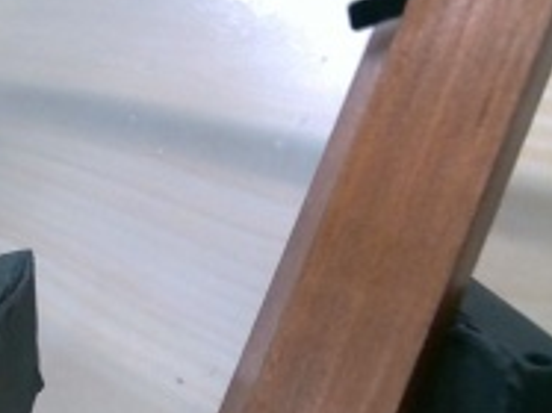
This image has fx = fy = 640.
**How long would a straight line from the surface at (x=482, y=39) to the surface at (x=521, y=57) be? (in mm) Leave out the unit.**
4

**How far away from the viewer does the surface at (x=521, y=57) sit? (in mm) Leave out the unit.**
70

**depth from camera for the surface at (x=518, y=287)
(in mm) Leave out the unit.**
168

